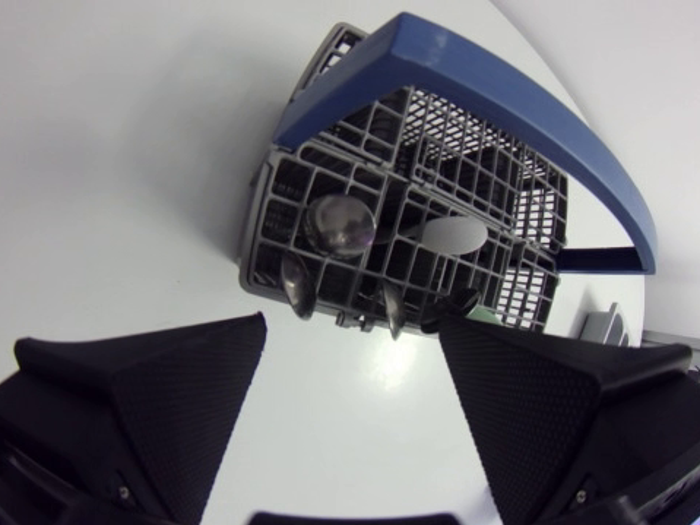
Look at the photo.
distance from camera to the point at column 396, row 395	0.313 m.
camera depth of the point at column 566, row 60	0.383 m.
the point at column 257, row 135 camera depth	0.247 m.
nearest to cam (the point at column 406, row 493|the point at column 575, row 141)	The point at column 575, row 141.
